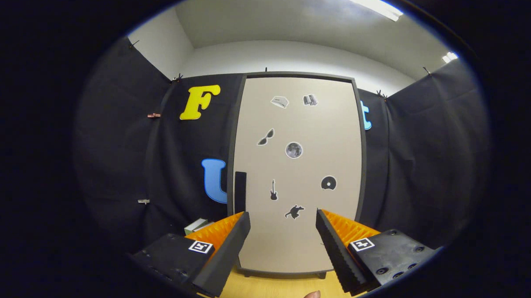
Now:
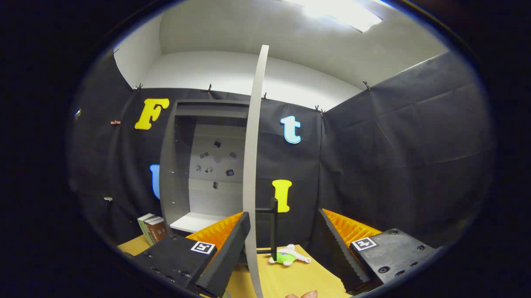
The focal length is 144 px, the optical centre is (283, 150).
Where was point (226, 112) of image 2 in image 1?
moved
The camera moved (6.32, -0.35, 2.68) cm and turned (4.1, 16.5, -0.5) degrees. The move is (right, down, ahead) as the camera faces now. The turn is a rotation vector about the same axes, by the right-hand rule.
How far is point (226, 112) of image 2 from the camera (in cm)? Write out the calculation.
Same point in image 1: it moved, so can't triangulate
Depth by eye ≈ 27.6 cm
